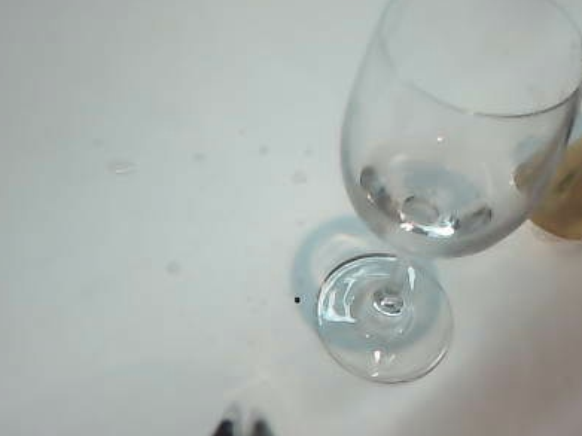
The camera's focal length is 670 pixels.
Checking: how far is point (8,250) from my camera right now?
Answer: roughly 38.2 cm
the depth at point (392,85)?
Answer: roughly 21.7 cm
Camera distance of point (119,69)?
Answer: roughly 46.1 cm
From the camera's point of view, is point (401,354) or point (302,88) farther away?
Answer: point (302,88)
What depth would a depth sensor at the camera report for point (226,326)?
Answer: roughly 36.3 cm
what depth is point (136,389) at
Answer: roughly 34.4 cm
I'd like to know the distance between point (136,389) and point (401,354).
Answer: roughly 13.5 cm
